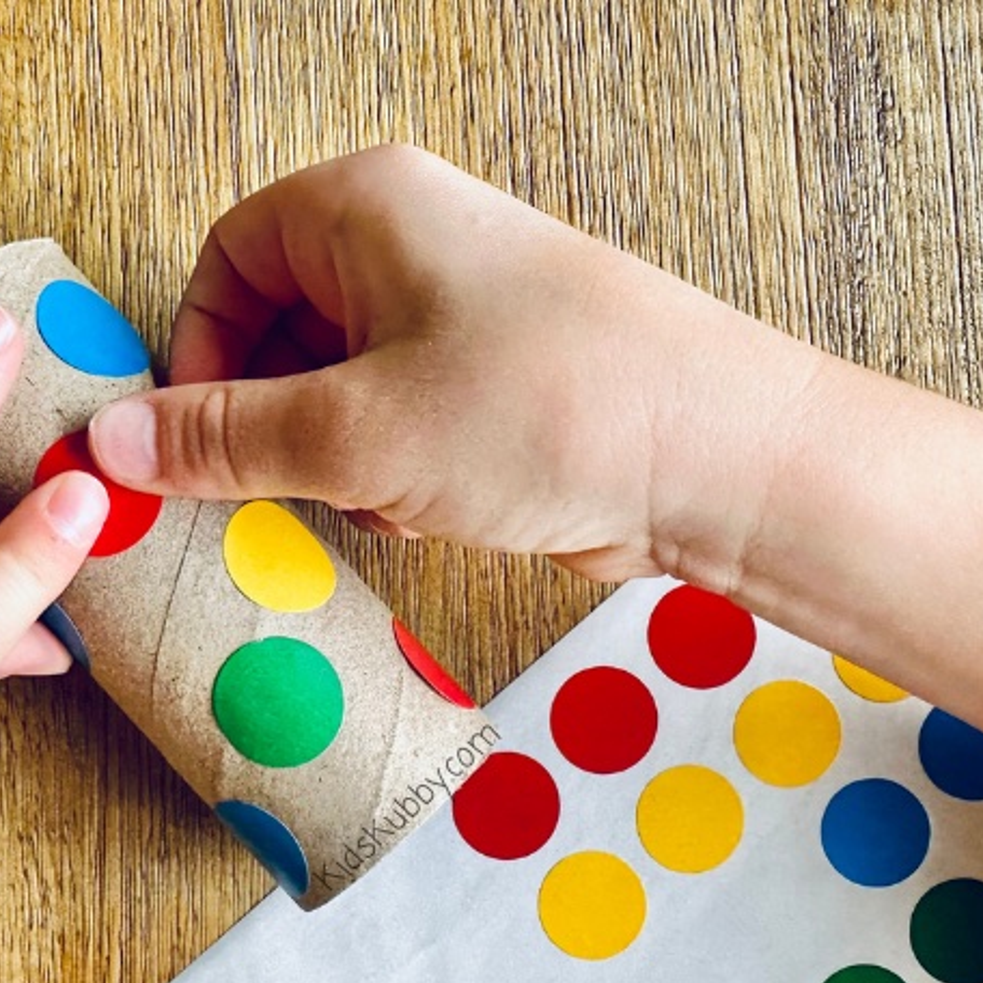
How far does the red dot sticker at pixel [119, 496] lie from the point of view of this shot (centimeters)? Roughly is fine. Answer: 29 cm
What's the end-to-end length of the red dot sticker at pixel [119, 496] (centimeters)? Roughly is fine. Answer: 2 cm
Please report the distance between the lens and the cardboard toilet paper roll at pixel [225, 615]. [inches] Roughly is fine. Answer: 12 in
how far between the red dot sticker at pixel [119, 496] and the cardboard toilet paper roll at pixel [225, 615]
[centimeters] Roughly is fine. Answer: 2 cm
